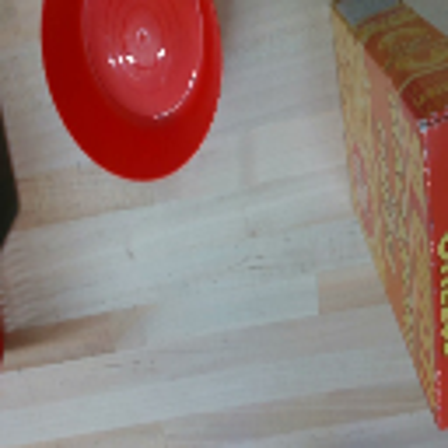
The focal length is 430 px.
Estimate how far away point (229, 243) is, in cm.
37.9
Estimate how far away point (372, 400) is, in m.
0.445
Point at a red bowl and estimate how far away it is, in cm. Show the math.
Position in the image: (134, 85)
Opposite edges: (54, 91), (218, 91)
Size in the image = 218 − 54 = 164 px
Physical size ≈ 11.5 cm
Distance = focal length × physical size ÷ size in the image = 430 × 11.5 ÷ 164 = 30.2 cm
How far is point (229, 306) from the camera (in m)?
0.403
